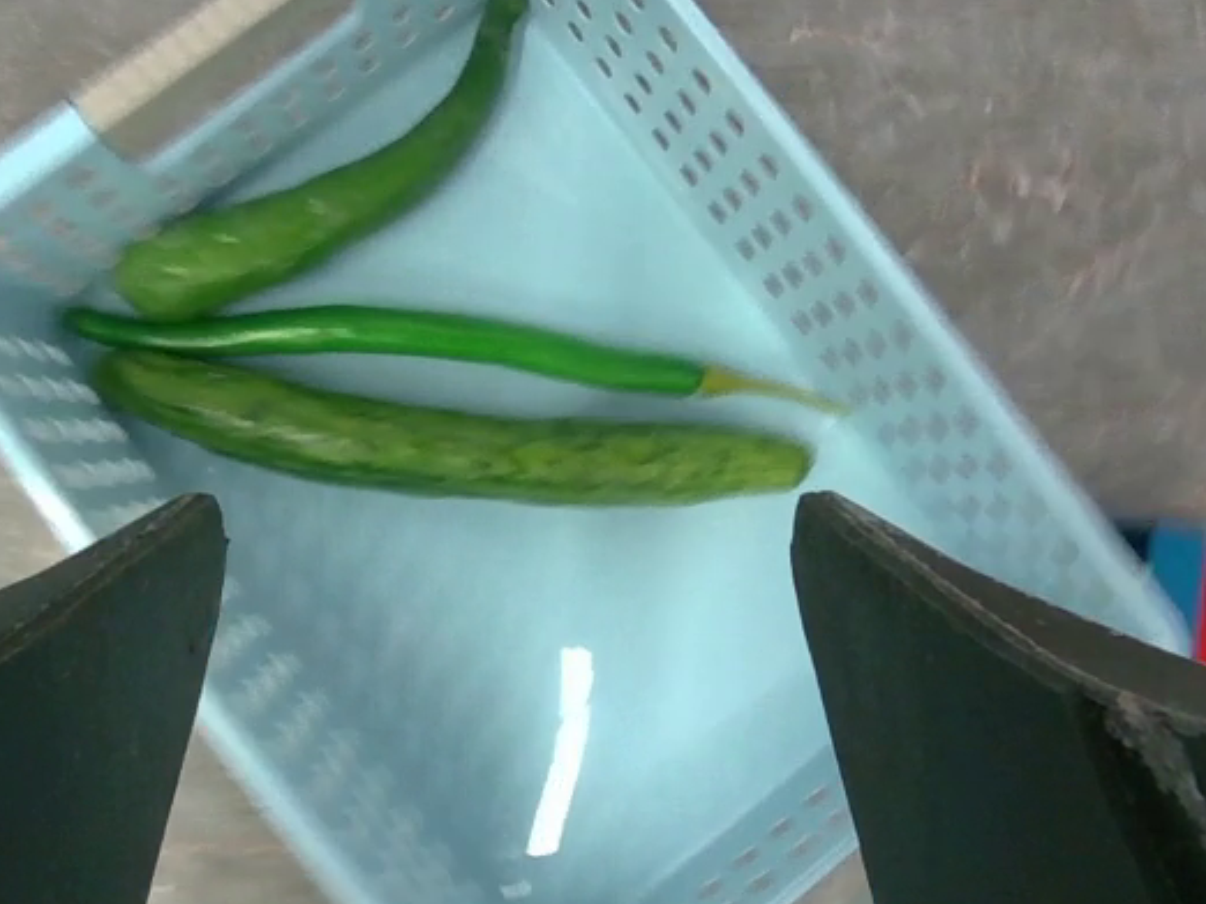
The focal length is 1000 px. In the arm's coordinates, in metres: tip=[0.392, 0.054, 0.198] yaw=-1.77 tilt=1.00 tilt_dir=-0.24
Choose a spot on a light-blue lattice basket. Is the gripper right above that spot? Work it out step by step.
Light-blue lattice basket: at (5, 186)
Where the gripper would land: (477, 507)
Gap right in the image ≈ -0.120 m
Gap up in the image ≈ 0.079 m
Image right, in the arm's axes = (cos(yaw), sin(yaw)) = (cos(-1.77), sin(-1.77)) = (-0.198, -0.980)
Image up, in the arm's axes = (-sin(yaw), cos(yaw)) = (0.980, -0.198)
Move = gap right · image right + gap up · image up = -0.120 · (-0.198, -0.980) + 0.079 · (0.980, -0.198) = (0.101, 0.102) m
Target = tip + move = (0.392, 0.054) + (0.101, 0.102) = (0.493, 0.156) m
Distance to move = √(0.101² + 0.102²) = 0.144 m
Lined up (within 0.02 m)? 0.144 ≥ 0.02, so no
